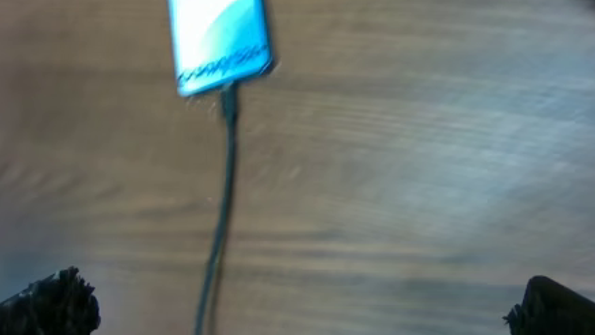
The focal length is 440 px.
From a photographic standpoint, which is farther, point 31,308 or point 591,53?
point 591,53

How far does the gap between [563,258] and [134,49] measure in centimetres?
31.9

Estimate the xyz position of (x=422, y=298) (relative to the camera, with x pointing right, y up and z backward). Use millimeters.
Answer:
(68, -71, -242)

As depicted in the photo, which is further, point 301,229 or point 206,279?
point 206,279

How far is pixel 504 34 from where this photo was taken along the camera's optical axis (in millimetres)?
227

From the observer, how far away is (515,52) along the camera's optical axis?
22.4cm

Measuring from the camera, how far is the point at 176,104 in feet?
1.059

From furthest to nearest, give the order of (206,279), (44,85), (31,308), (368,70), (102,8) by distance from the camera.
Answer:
(44,85) → (102,8) → (206,279) → (368,70) → (31,308)

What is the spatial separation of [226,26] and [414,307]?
0.211m

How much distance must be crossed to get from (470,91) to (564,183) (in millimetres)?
65

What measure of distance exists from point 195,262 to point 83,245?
0.363 feet

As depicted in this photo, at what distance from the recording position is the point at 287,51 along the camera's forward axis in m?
0.284

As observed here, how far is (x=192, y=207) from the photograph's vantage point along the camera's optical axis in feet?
1.023

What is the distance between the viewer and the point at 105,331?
34.3 cm

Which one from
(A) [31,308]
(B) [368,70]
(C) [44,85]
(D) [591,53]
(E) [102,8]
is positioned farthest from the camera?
(C) [44,85]

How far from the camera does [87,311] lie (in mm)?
97

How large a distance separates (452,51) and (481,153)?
58 mm

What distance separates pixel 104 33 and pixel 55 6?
7.4 centimetres

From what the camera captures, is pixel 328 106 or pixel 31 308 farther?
pixel 328 106

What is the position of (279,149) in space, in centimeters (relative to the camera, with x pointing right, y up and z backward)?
(-1.1, 1.2, -28.4)

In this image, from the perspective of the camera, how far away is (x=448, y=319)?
236mm

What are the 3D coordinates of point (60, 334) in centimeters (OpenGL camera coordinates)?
(-4.5, -3.1, -8.7)

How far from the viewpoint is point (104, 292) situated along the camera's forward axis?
0.345m
